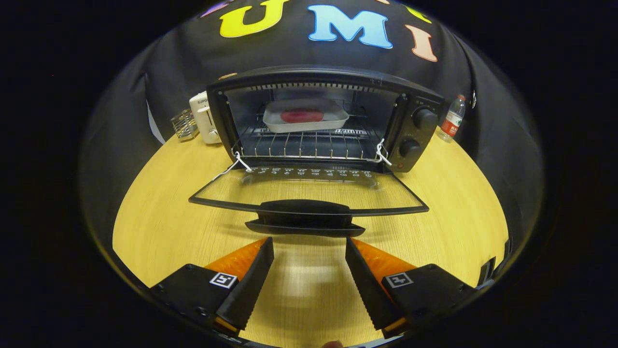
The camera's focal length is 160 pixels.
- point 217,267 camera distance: 0.080 metres
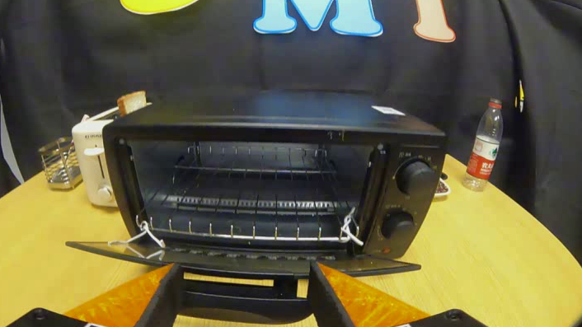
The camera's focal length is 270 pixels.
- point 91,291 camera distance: 0.205 metres
